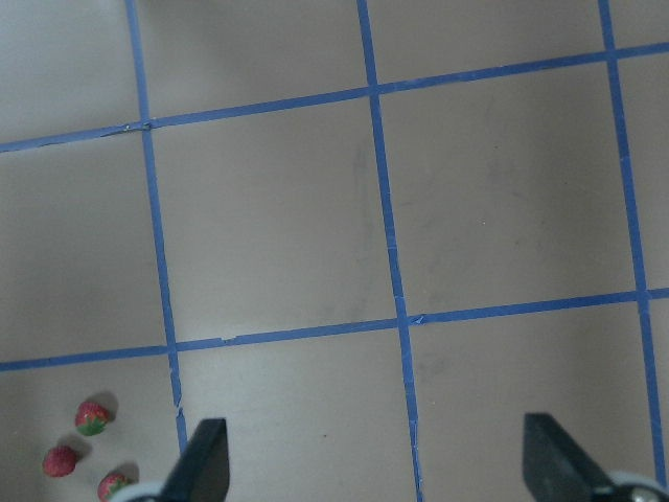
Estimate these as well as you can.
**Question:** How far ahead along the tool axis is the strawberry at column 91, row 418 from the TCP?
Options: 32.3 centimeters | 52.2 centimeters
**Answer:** 32.3 centimeters

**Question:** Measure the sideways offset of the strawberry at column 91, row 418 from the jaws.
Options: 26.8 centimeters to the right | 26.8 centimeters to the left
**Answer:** 26.8 centimeters to the left

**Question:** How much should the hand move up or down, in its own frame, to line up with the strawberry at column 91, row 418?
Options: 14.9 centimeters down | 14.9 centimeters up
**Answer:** 14.9 centimeters down

